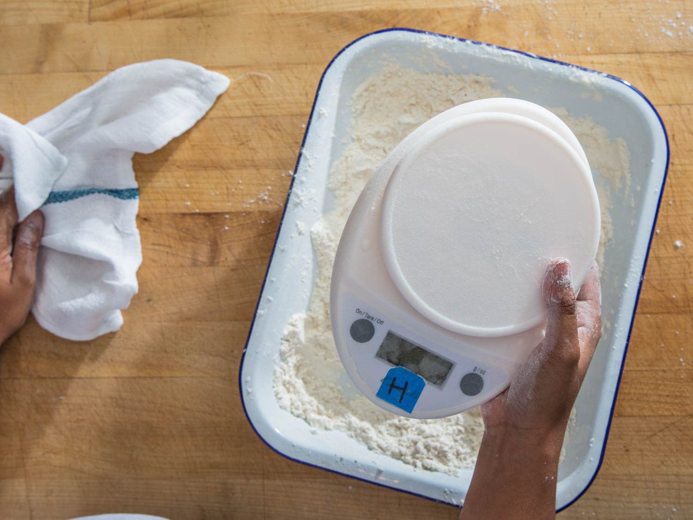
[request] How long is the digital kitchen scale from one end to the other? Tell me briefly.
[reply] That's around 23.1 centimeters.
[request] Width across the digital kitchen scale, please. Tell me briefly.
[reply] 14.6 centimeters
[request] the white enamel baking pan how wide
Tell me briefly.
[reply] 31.9 centimeters
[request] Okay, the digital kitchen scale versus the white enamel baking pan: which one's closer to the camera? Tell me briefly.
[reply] Should be the digital kitchen scale.
